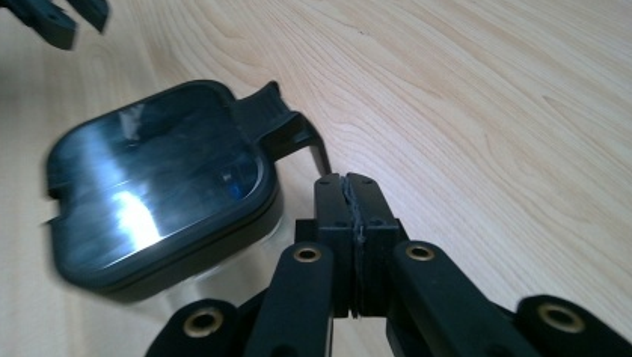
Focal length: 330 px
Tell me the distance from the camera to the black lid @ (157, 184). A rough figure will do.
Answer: about 0.11 metres
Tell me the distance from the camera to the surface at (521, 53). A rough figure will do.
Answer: about 0.27 metres
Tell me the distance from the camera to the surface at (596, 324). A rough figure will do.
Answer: about 0.05 metres
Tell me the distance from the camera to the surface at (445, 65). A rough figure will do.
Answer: about 0.27 metres
